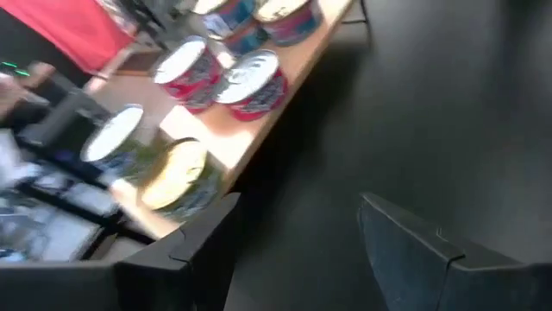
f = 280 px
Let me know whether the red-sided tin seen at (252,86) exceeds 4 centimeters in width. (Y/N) Y.
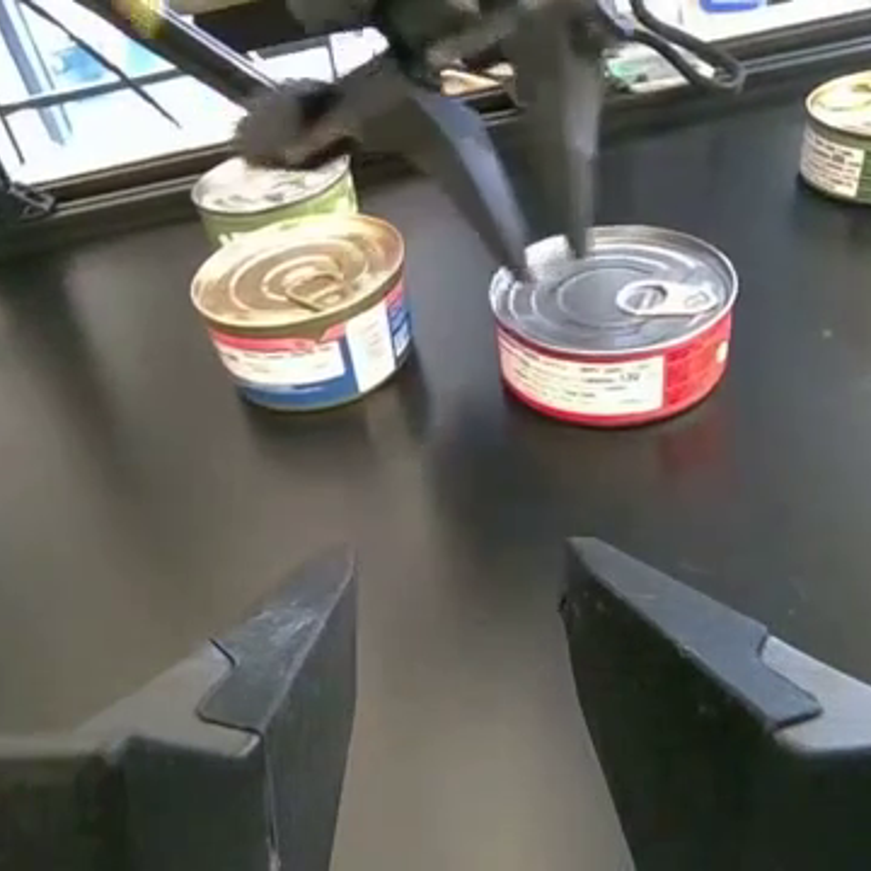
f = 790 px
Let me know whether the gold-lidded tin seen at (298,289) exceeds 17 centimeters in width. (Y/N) N.
